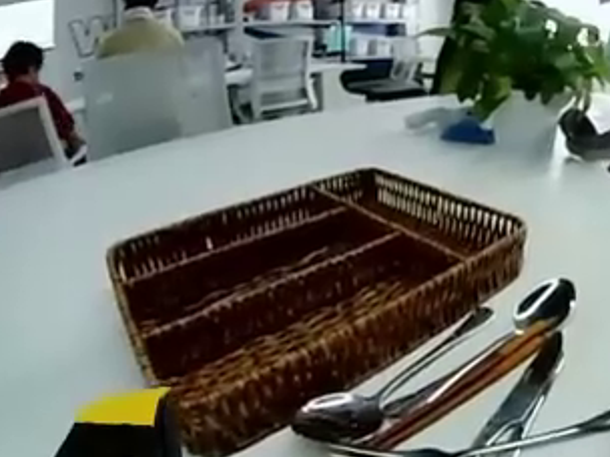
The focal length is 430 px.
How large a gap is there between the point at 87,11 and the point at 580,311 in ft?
14.907

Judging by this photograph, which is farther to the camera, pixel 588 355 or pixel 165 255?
pixel 165 255

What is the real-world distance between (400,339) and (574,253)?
9.41 inches

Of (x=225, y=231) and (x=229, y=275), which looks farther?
(x=225, y=231)

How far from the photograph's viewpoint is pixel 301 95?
2826mm

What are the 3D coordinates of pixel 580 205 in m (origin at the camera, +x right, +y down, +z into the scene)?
(0.365, -0.026, 0.479)

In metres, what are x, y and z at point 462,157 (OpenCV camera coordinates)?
(0.277, -0.126, 0.706)

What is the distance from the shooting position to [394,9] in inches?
176.52

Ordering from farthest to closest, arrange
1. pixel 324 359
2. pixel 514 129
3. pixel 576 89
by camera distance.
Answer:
pixel 514 129 → pixel 576 89 → pixel 324 359

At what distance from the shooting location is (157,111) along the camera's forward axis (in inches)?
44.35

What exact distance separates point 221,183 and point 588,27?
0.673 m

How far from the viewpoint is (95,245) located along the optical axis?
0.513m

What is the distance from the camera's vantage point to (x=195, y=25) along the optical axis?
3.883m

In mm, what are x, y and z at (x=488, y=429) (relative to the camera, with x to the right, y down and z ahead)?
(103, 126, 220)

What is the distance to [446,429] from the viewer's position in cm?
22.7

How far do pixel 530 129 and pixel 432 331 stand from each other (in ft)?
1.839

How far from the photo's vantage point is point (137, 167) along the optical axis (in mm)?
820

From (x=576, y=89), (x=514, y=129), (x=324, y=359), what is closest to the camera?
(x=324, y=359)

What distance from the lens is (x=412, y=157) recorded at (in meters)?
0.727

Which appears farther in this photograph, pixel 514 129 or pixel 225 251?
pixel 514 129

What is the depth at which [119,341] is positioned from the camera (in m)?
0.337

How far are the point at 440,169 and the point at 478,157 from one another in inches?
3.86

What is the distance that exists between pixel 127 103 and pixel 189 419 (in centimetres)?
108.1
